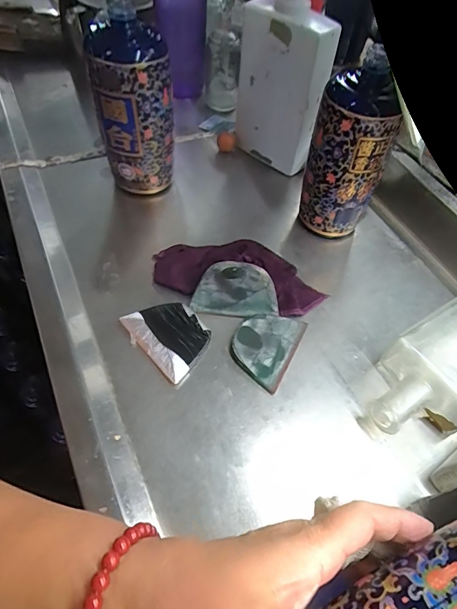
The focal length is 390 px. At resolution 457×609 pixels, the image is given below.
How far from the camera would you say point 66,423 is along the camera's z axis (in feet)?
1.030

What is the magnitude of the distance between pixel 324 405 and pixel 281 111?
374 millimetres

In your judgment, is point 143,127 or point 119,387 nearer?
point 119,387

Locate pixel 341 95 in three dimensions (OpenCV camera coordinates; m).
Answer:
(0.109, -0.200, 0.374)

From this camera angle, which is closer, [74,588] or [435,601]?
[435,601]

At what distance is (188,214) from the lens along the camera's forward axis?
20.44 inches

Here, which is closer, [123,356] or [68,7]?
[123,356]

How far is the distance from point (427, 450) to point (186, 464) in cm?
20.6

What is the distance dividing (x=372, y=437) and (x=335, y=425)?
34 mm

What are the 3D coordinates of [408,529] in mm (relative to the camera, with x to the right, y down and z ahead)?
(94, 118, 194)

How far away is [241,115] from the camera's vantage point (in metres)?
0.546

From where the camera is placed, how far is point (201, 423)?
1.065 feet

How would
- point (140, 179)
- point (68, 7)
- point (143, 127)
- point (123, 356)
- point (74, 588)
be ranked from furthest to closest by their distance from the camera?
point (68, 7) → point (140, 179) → point (143, 127) → point (123, 356) → point (74, 588)

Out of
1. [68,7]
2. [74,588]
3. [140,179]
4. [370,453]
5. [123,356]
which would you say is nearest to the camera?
[74,588]

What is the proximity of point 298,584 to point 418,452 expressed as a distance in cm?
21.1

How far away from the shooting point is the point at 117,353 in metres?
0.366

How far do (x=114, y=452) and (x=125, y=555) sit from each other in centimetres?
13.8

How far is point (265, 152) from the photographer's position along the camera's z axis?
1.796 feet

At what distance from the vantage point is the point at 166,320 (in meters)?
0.380

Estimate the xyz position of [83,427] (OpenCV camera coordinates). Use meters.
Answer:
(-0.115, 0.099, 0.314)

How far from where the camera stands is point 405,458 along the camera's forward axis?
32.0 centimetres

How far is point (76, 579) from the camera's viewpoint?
0.580ft

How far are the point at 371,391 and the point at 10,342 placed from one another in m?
0.774
